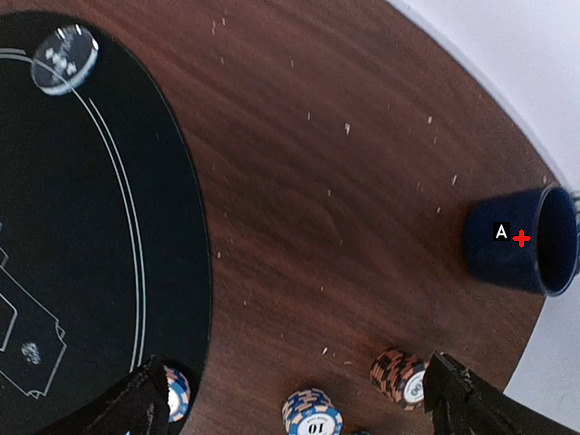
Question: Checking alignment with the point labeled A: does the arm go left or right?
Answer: Right.

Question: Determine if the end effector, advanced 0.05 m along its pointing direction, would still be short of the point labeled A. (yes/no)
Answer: Yes.

